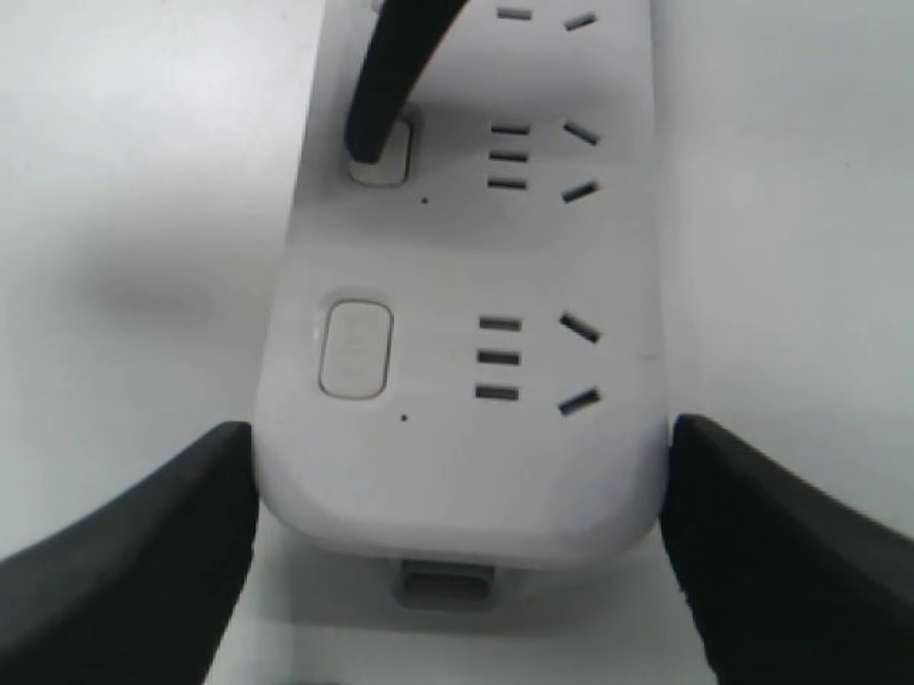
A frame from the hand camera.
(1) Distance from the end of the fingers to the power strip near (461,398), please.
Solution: Approximately 2.3 cm.
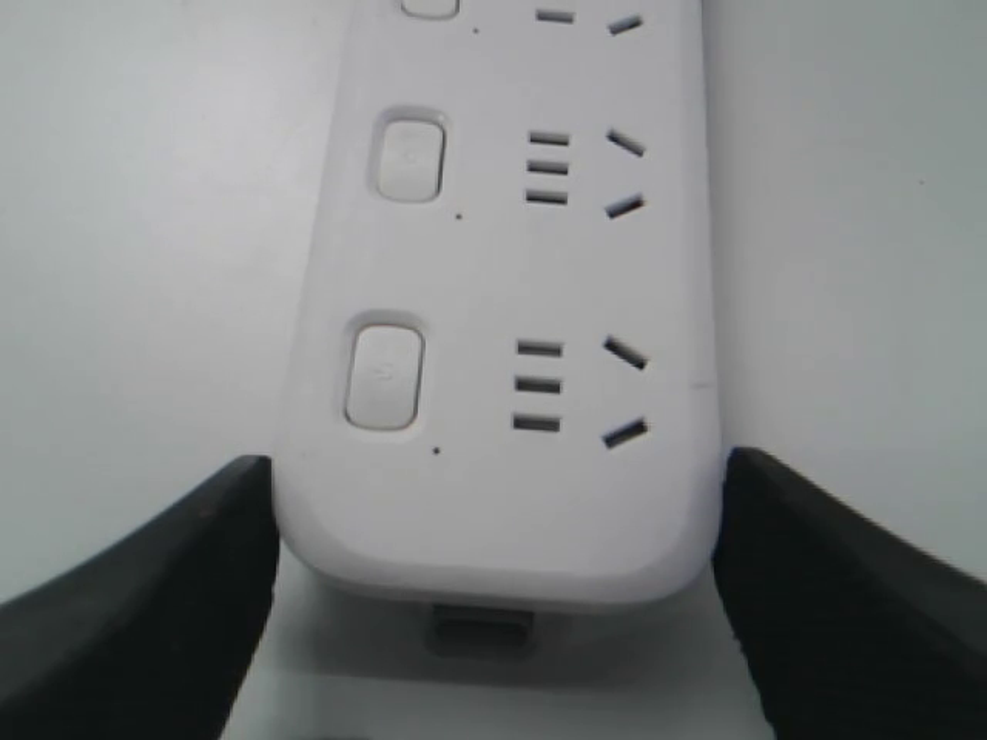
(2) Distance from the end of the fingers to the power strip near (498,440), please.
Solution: Approximately 2.3 cm.
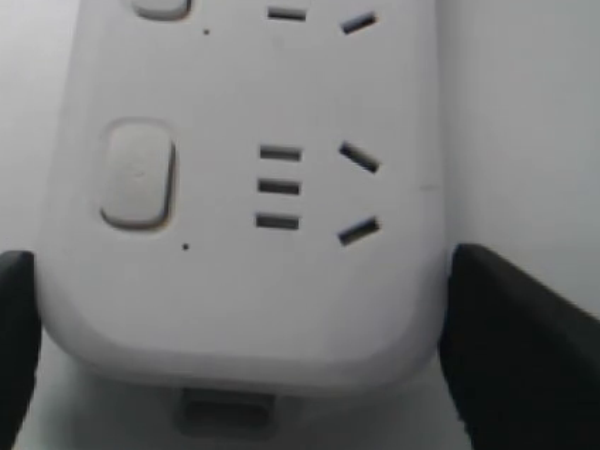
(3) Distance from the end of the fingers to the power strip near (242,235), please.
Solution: Approximately 2.2 cm.
